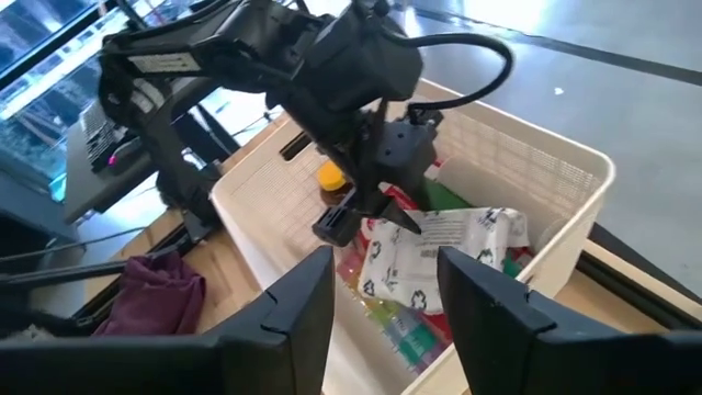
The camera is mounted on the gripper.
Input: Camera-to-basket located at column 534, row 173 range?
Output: approximately 15.0 inches
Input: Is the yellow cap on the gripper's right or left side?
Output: left
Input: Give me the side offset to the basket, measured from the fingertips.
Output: 6.9 inches to the right
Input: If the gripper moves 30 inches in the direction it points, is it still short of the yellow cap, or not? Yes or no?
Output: no
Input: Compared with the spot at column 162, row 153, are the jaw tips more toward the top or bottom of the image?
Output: bottom
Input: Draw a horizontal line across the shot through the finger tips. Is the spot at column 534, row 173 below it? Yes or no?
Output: no
